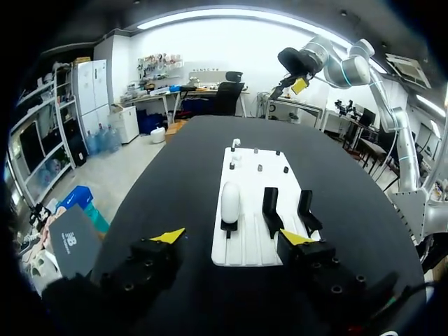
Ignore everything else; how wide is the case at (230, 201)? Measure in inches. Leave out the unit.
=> 0.9
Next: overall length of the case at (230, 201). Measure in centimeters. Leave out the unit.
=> 5.2
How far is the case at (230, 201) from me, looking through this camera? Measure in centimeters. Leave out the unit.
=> 17.1
